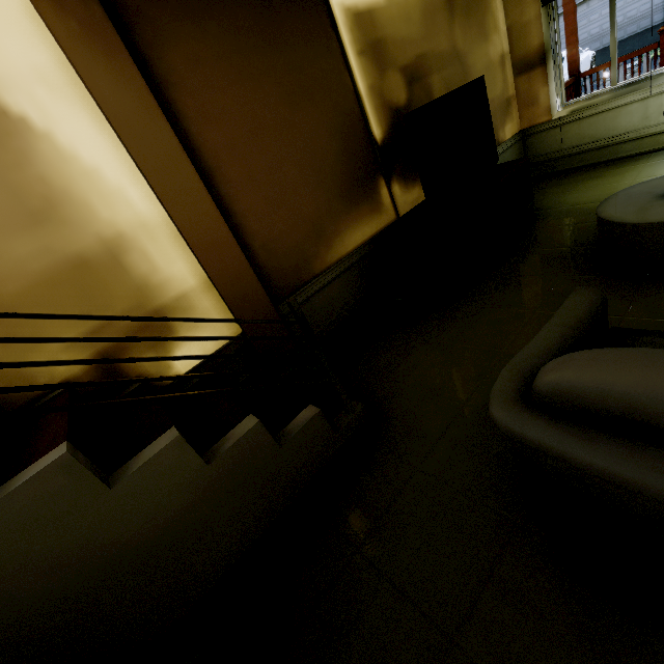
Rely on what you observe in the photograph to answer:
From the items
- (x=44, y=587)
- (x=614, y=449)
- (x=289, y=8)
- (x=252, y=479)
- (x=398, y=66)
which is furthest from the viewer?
(x=398, y=66)

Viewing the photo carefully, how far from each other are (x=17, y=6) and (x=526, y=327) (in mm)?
3365

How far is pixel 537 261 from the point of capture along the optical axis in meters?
2.96

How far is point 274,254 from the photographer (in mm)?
2623

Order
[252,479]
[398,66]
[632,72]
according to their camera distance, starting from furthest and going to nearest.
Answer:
[632,72] > [398,66] > [252,479]

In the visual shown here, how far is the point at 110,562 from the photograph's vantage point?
4.18 ft

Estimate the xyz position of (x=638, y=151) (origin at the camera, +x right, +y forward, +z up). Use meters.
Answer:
(3.70, 4.00, 2.17)

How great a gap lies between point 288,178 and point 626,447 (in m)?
2.59

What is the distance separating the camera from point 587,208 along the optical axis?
3.43 m

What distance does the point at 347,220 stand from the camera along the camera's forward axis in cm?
302

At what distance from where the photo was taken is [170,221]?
2.15 meters

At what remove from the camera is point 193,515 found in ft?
4.76

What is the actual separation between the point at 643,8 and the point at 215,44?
2534 centimetres

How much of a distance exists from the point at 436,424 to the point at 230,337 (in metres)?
1.27

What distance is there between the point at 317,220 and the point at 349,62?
1357 millimetres

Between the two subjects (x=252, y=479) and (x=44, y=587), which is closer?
(x=44, y=587)

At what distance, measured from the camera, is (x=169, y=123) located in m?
2.08

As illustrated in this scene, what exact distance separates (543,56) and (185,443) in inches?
225

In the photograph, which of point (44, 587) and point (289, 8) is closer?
point (44, 587)

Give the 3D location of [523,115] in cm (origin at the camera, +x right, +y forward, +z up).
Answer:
(265, 459, 299)

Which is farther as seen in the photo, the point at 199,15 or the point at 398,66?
the point at 398,66

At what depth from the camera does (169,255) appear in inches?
85.4

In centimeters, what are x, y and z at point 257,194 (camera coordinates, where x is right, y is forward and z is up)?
(-55, 248, 103)
